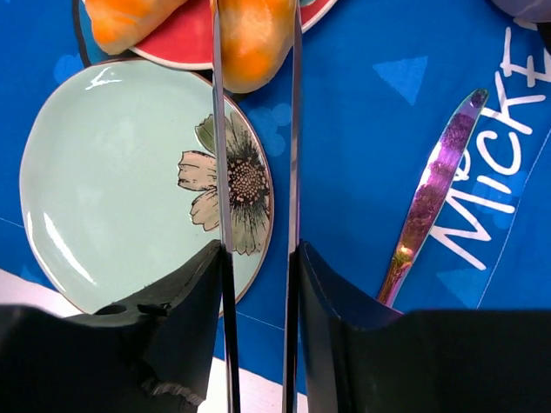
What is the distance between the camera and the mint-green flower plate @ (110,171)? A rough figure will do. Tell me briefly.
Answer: Somewhere near 26 centimeters.
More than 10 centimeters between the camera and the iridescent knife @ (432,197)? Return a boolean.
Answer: true
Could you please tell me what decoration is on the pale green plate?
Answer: A large flower
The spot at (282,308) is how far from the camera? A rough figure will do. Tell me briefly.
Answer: Around 25 centimeters.
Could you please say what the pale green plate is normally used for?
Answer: It is normally used for holding or serving food.
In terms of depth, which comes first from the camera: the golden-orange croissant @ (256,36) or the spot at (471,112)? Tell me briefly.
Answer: The golden-orange croissant @ (256,36) is the nearer one.
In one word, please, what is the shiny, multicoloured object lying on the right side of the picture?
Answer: Knife
